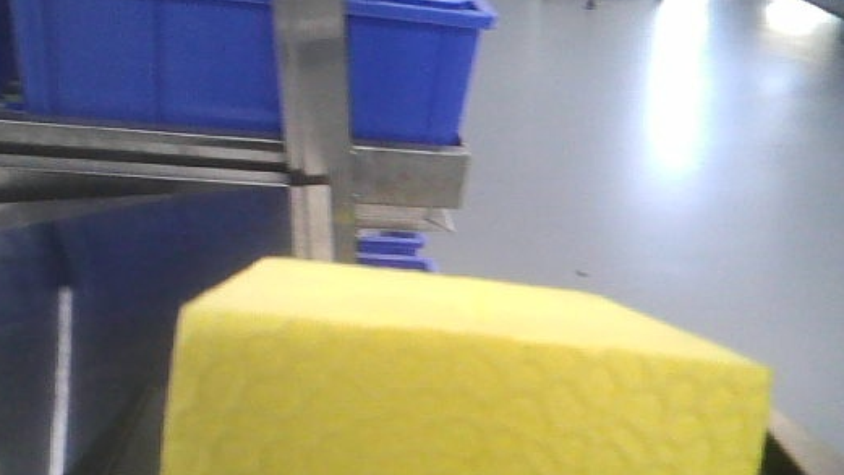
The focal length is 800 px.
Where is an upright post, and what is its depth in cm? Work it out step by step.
Position in the image: (310, 51)
Edge pixels: (277, 60), (348, 57)
Size in the image = √((348 − 277)² + (60 − 57)²) = 71 px
Actual size ≈ 6.4 cm
Distance from the camera = focal length × actual size ÷ size in the image = 800 × 6.4 ÷ 71 = 72.1 cm
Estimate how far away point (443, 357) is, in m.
0.077
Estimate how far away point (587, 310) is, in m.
0.098
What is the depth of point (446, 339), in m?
0.077
